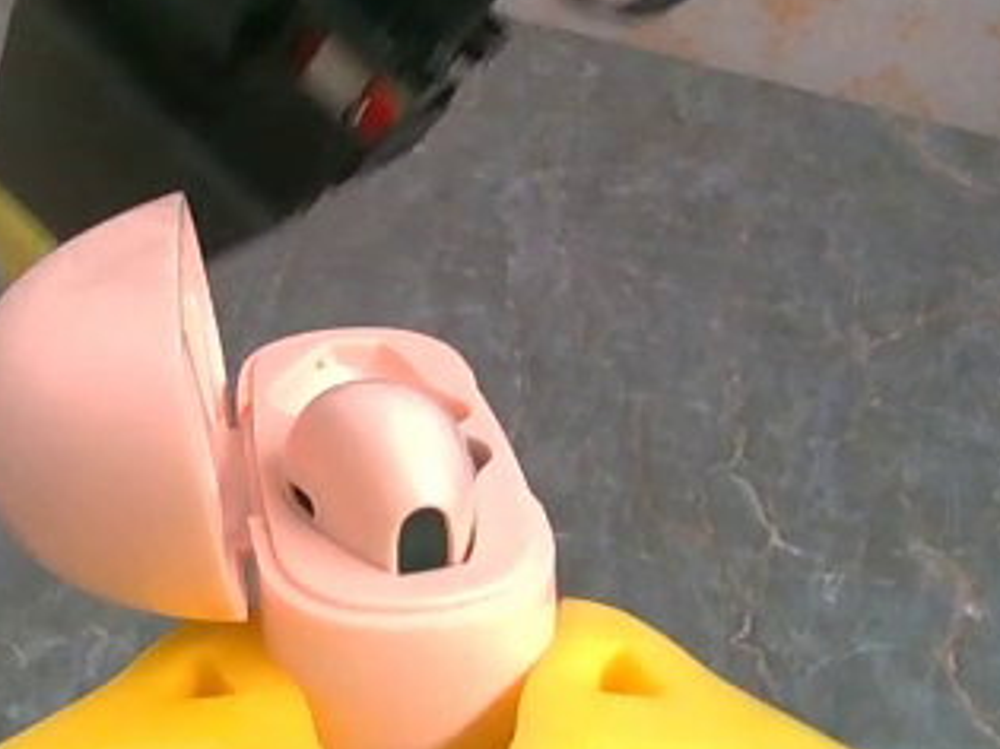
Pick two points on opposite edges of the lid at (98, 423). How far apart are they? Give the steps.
Real size ≈ 2.5 cm
Edge pixels: (75, 239), (121, 601)
Size in the image = sqrt((121 - 75)^2 + (601 - 239)^2) = 365 px
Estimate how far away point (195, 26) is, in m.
0.190
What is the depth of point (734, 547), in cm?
43.5
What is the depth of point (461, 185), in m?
0.615
